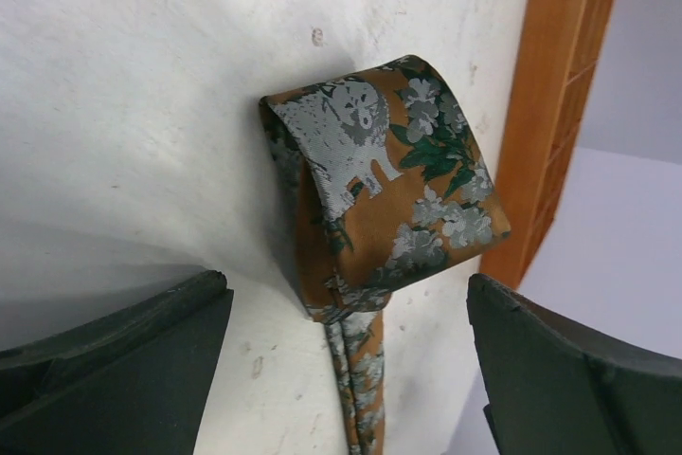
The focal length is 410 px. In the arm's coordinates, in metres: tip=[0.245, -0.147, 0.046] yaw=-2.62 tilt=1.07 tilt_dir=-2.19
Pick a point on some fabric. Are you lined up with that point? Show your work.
Fabric: pixel (398, 215)
Where the gripper would land if lowered straight down: (344, 279)
Gap right in the picture ≈ 0.018 m
Gap up in the picture ≈ 0.021 m
Picture right, in the arm's axes = (cos(yaw), sin(yaw)) = (cos(-2.62), sin(-2.62)) = (-0.867, -0.498)
Picture up, in the arm's axes = (-sin(yaw), cos(yaw)) = (0.498, -0.867)
Move = gap right * picture right + gap up * picture up = 0.018 * (-0.867, -0.498) + 0.021 * (0.498, -0.867) = (-0.005, -0.027) m
New position = tip + move = (0.245, -0.147) + (-0.005, -0.027) = (0.240, -0.174) m
Distance to move = sqrt((-0.005)^2 + (-0.027)^2) = 0.027 m
Lined up (within 0.02 m)? 0.027 >= 0.02, so no
